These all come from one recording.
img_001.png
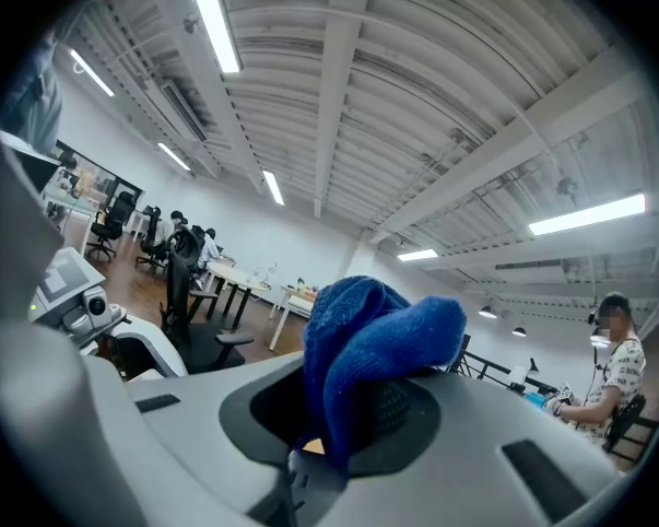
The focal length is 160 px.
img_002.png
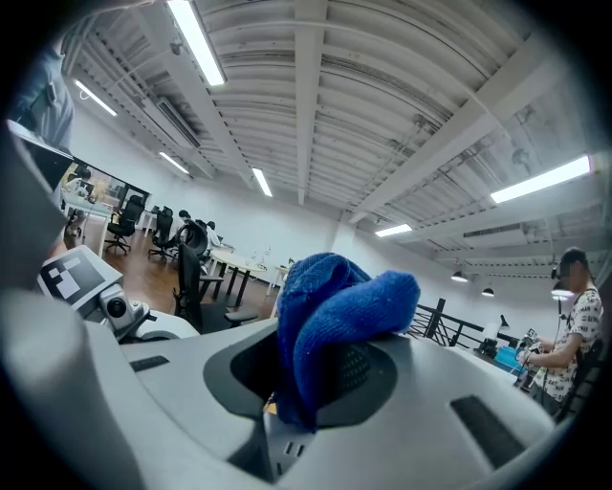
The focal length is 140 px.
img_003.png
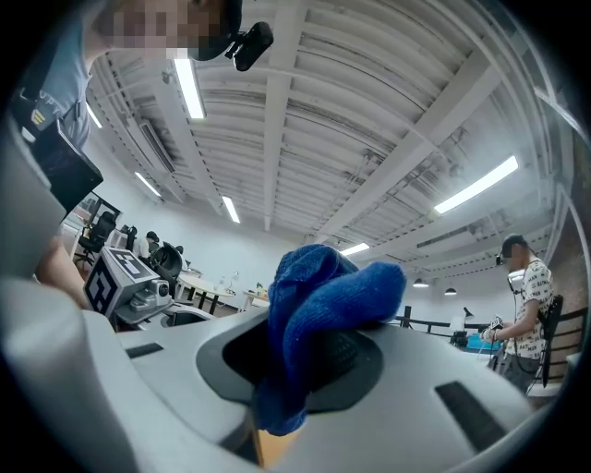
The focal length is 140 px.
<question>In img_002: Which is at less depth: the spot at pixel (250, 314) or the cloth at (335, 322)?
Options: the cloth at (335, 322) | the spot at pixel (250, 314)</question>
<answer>the cloth at (335, 322)</answer>
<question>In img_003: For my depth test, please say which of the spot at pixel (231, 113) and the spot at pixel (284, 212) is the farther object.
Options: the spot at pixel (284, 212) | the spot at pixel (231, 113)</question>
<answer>the spot at pixel (284, 212)</answer>
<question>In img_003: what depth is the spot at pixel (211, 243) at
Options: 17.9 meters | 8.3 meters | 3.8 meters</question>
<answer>3.8 meters</answer>
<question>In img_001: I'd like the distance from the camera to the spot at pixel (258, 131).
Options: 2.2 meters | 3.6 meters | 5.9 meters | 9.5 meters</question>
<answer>2.2 meters</answer>
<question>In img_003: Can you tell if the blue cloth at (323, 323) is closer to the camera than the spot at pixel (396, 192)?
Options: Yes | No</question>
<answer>Yes</answer>
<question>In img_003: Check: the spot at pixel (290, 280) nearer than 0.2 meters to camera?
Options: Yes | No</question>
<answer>Yes</answer>
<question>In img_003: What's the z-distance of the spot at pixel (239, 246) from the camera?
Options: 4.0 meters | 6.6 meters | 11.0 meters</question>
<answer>4.0 meters</answer>
